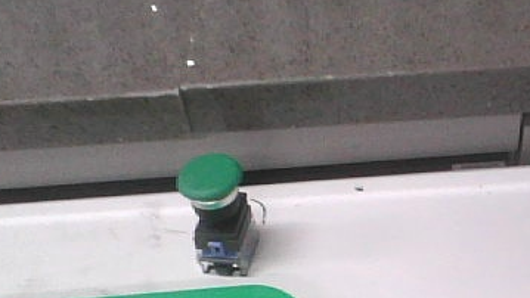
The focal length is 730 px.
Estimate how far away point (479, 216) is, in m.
0.487
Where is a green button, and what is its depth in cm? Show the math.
Pixel: (210, 177)
Edges: (177, 177), (241, 177)
Size in the image = 241 - 177 = 64 px
True size ≈ 3.7 cm
Distance from the camera = focal length · true size / size in the image = 730 · 3.7 / 64 = 42.2 cm
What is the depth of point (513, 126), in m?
0.506
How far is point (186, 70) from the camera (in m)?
0.473
